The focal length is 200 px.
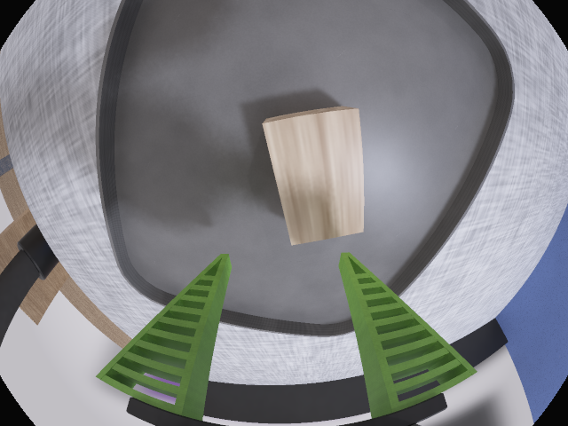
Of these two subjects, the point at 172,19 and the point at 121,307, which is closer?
the point at 172,19

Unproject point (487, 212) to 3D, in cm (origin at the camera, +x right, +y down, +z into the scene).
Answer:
(19.2, 0.0, 12.3)

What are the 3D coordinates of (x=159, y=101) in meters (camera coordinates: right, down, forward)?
(-0.064, -0.057, 0.080)

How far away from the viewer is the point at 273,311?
172 mm

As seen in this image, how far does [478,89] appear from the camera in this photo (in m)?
0.070

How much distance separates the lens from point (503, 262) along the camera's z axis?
172mm

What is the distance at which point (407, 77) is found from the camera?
7.5 cm

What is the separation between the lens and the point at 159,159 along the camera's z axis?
97 mm

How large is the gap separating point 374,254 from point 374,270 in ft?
0.061

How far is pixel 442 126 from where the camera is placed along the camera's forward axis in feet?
0.285

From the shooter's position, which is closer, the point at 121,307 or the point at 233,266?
the point at 233,266

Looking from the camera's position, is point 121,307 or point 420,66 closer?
point 420,66

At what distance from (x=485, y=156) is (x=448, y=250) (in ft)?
0.313

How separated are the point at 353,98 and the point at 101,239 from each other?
0.721 feet

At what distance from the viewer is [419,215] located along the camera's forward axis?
119mm

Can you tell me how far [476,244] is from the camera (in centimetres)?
14.4

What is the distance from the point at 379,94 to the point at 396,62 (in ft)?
0.070
